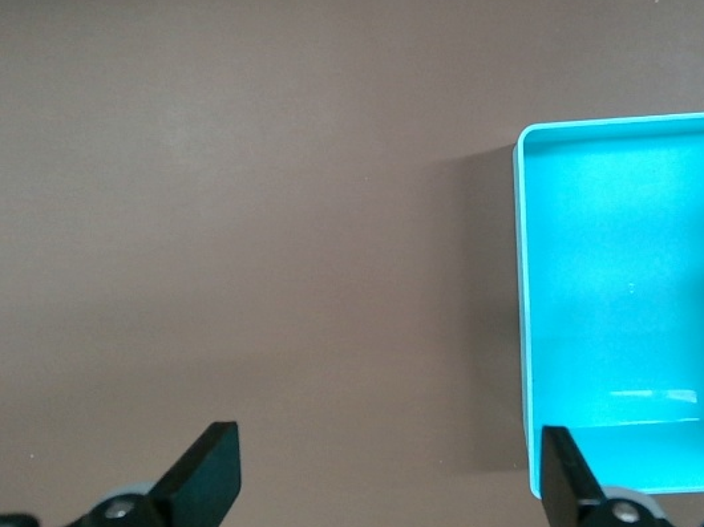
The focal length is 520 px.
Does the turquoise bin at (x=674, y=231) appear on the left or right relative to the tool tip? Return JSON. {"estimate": "right"}
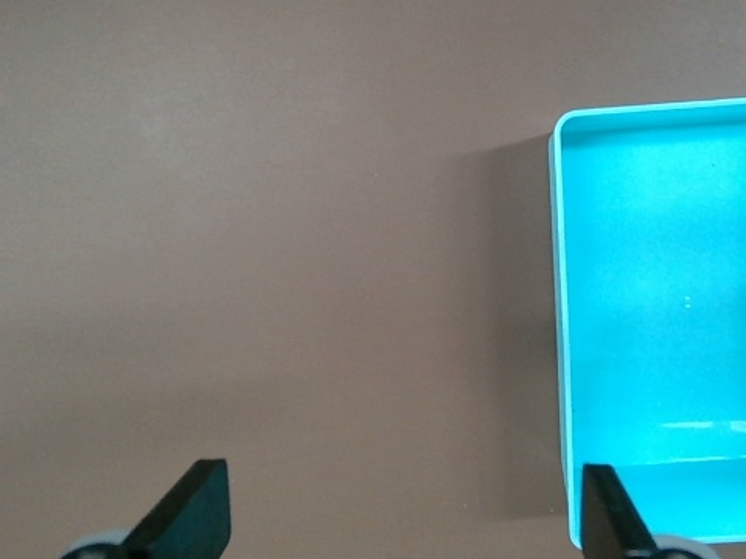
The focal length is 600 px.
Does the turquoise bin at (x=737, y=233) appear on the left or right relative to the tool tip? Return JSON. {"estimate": "right"}
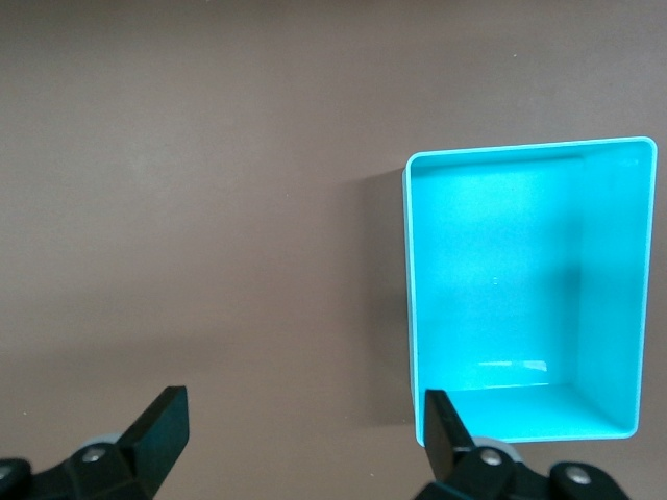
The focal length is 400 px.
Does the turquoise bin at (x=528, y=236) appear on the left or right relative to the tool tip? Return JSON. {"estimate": "right"}
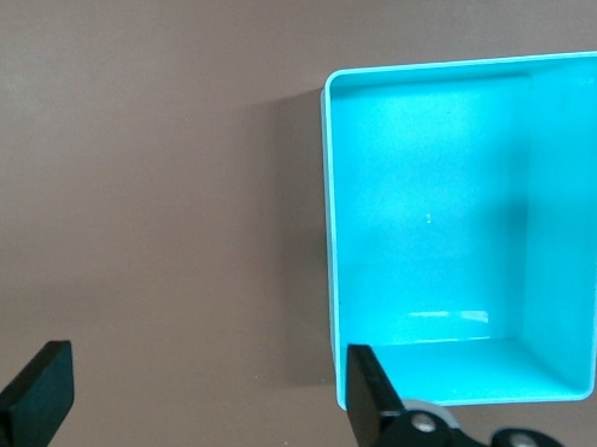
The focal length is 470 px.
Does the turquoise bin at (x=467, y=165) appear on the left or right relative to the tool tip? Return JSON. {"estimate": "right"}
